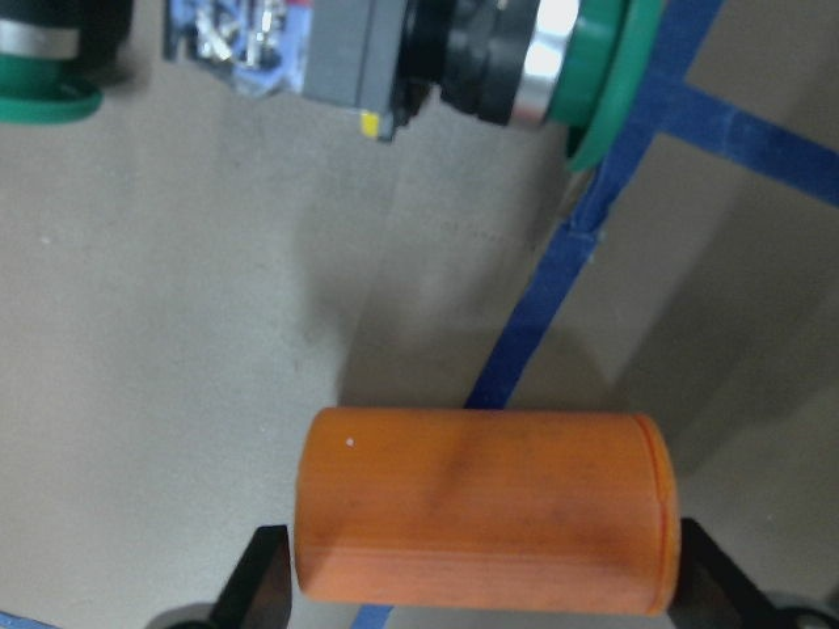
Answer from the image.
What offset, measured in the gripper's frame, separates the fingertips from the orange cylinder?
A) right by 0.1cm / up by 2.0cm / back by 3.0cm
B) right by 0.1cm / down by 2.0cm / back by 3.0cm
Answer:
A
